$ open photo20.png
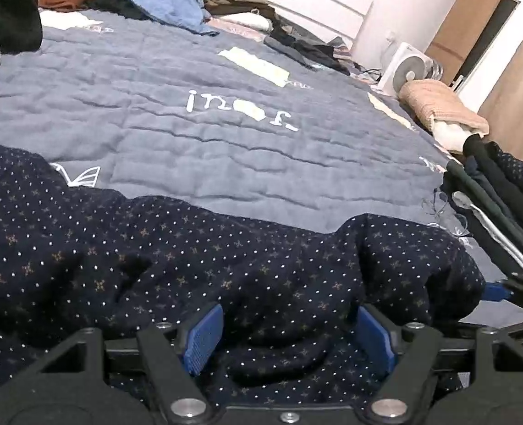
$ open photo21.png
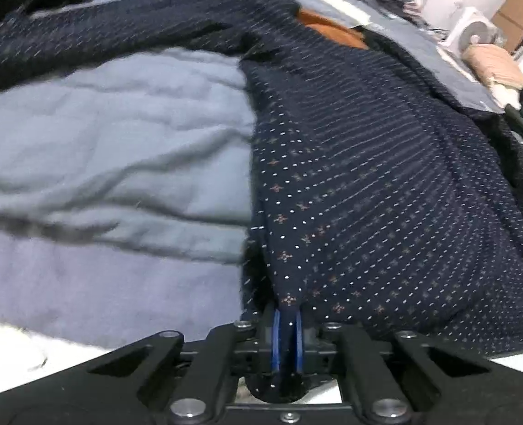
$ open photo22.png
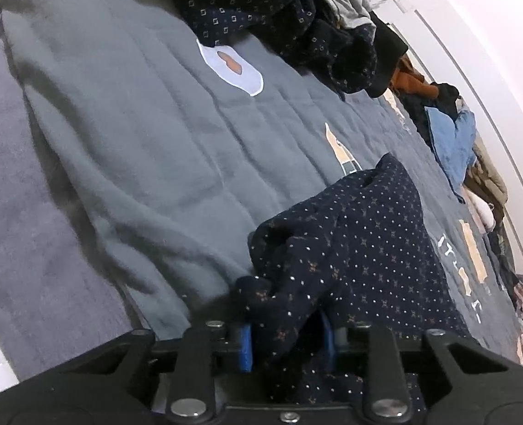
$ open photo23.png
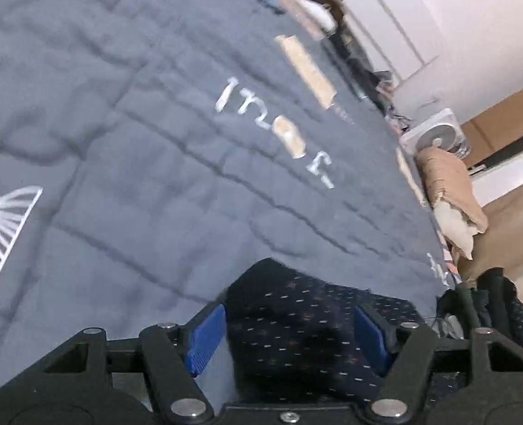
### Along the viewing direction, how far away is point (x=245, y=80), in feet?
1.3 feet

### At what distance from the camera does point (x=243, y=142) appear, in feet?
1.1 feet

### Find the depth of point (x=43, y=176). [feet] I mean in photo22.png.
0.4 feet

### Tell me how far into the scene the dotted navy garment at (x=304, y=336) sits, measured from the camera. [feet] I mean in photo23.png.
0.6 feet

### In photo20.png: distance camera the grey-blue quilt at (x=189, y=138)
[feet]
1.3 feet

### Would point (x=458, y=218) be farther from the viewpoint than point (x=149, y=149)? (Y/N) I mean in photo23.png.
Y

